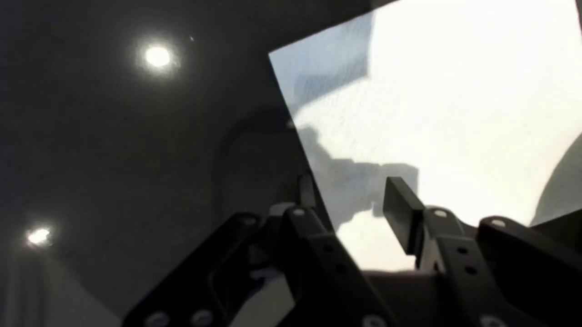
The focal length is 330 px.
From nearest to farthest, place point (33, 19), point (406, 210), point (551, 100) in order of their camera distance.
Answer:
point (406, 210), point (33, 19), point (551, 100)

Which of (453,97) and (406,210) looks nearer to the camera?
(406,210)

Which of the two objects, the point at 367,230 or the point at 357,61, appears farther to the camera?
the point at 367,230

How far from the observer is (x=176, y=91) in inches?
6.89

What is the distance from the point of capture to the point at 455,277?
0.086m

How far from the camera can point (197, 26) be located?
0.552ft

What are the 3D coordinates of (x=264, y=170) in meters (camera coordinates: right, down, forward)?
(-0.016, 0.003, 0.187)

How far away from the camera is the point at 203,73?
17.4 cm

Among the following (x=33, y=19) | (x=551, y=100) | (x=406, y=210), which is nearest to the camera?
(x=406, y=210)

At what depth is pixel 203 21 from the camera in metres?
0.168

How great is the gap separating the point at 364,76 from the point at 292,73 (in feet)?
0.127

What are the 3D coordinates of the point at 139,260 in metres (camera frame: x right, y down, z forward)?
(-0.089, 0.056, 0.195)

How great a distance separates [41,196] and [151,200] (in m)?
0.058

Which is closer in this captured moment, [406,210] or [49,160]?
[406,210]

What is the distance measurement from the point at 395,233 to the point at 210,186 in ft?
0.333

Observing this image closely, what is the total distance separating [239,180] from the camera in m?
0.188

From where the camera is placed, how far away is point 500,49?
0.178 m

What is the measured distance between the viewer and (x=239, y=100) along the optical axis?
0.583 ft

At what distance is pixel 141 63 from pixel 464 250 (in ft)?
0.545

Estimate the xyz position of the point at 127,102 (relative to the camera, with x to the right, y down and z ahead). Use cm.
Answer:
(-8.6, -3.3, 17.5)

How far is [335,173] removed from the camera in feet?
0.619

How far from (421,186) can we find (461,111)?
0.154 feet

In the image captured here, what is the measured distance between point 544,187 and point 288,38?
172 mm
